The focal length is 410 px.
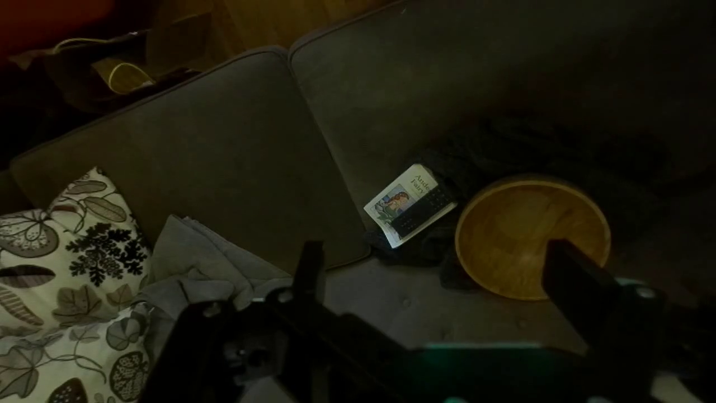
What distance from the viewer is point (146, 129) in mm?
923

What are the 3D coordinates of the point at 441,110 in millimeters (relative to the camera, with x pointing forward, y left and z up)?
(825, -164, 188)

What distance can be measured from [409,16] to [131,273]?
2.917 ft

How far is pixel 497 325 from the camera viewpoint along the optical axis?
852mm

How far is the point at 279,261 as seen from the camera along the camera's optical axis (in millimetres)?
1082

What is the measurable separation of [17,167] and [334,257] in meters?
0.810

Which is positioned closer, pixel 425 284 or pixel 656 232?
pixel 656 232

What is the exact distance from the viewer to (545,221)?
0.852m

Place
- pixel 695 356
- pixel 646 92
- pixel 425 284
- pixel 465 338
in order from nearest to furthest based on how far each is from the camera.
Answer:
pixel 695 356 < pixel 646 92 < pixel 465 338 < pixel 425 284

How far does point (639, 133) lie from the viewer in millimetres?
785

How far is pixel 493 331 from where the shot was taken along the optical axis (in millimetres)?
847

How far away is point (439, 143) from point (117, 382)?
0.883 m

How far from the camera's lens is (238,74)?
0.846 meters

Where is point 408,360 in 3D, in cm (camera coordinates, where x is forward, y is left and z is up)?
(8.4, -1.0, -3.2)

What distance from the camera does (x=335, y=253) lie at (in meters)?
1.083

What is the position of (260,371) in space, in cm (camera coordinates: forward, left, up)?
(11.5, 2.8, -4.7)

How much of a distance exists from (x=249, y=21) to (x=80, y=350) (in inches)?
40.93

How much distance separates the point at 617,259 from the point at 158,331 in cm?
105.0

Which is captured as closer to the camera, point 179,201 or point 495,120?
point 495,120

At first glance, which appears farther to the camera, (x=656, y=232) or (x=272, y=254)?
(x=272, y=254)

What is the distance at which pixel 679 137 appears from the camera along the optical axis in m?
0.778

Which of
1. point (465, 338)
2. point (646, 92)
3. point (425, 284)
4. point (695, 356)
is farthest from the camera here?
point (425, 284)

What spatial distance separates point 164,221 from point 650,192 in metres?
1.064
